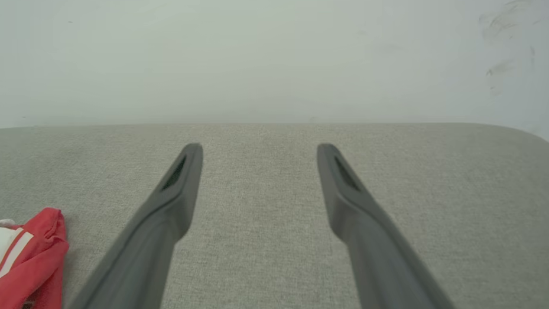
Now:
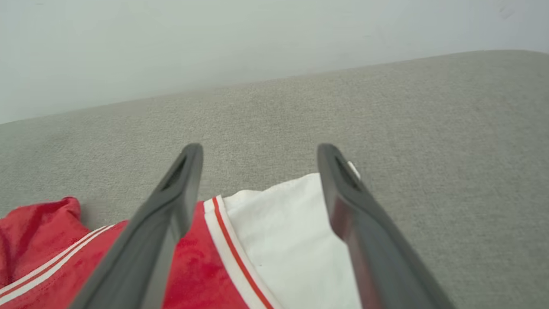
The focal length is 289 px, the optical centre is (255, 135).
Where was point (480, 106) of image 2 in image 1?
[470, 177]
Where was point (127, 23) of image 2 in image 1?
[151, 52]
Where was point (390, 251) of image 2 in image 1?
on the gripper
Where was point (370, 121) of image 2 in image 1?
[372, 177]
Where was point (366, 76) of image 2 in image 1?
[369, 134]
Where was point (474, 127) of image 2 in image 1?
[464, 195]
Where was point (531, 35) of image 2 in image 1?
[519, 113]
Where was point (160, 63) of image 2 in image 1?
[175, 91]
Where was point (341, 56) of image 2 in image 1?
[345, 109]
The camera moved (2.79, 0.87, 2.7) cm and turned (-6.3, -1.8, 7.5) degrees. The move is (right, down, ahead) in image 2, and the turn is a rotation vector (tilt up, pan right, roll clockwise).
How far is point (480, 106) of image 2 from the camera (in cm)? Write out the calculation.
In image 1: (470, 177)
Lens distortion: small
Corrected for the turn = (470, 177) rotated by (6.3, 1.8, -7.5) degrees = (485, 116)
Shift in y = 116 - 106 = 10 px
Pixels from centre = 116 - 135 = -19 px
Depth = (focal length · move down - pixels from centre · move ahead) / shift = (289 · 0.87 - (-19) · 2.7) / 10 = (251.43 - (-51.3)) / 10 = 302.73 / 10 = 30.3 cm
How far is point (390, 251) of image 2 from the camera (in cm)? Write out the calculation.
In image 1: it moves with the camera, so can't triangulate
Depth by eye ≈ 6.8 cm
